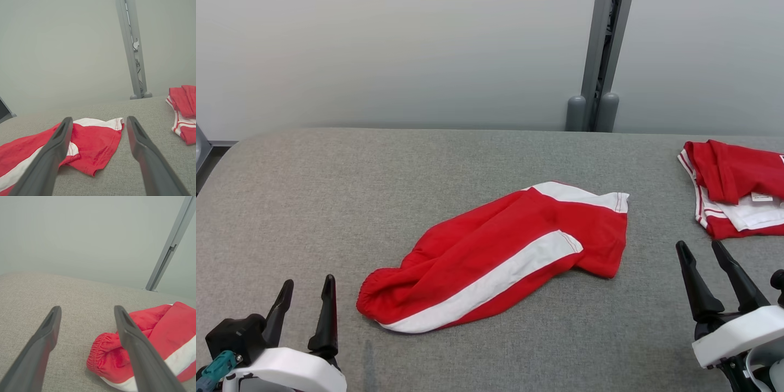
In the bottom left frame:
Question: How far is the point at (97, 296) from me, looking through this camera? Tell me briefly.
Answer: 0.375 m from the camera.

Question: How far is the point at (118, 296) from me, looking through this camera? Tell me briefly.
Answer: 0.399 m from the camera.

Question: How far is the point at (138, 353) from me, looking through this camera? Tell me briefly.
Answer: 0.066 m from the camera.

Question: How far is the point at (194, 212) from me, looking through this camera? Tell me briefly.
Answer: 0.608 m from the camera.

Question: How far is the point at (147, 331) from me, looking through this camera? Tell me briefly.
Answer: 0.210 m from the camera.

